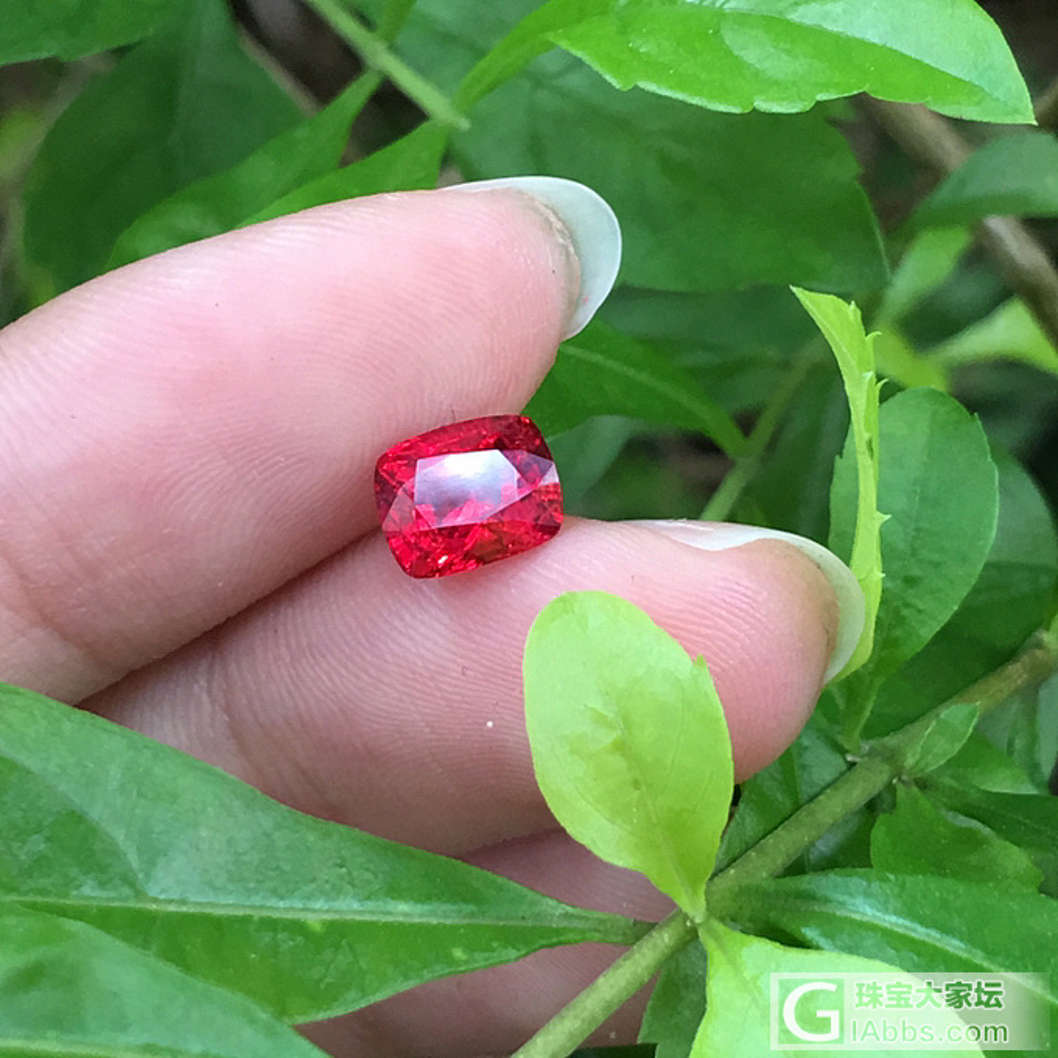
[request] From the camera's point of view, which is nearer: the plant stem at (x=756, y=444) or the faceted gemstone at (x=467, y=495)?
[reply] faceted gemstone
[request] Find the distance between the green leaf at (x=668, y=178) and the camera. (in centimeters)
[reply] 9.6
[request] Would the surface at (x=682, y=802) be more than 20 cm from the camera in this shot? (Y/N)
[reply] N.
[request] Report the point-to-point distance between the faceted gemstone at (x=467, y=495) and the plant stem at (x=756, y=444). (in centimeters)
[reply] 3.6
